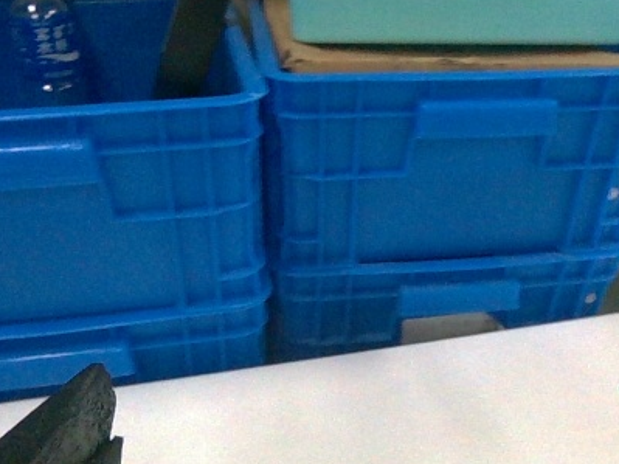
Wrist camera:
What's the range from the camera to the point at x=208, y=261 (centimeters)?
44.2 centimeters
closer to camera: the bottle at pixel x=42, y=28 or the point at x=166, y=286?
The point at x=166, y=286
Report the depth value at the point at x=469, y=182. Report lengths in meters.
0.487 meters
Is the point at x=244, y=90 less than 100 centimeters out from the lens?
Yes
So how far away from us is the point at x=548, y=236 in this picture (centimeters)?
52.6 centimeters
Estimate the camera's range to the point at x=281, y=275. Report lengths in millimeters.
501 millimeters
